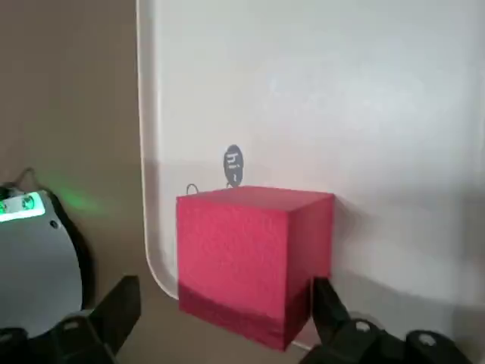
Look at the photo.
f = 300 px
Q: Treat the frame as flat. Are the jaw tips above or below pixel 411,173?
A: Below.
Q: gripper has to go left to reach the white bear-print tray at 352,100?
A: No.
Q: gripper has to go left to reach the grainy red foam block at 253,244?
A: No.
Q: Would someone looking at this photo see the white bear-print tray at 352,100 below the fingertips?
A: No.
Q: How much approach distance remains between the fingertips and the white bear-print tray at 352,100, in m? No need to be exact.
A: Roughly 0.01 m.
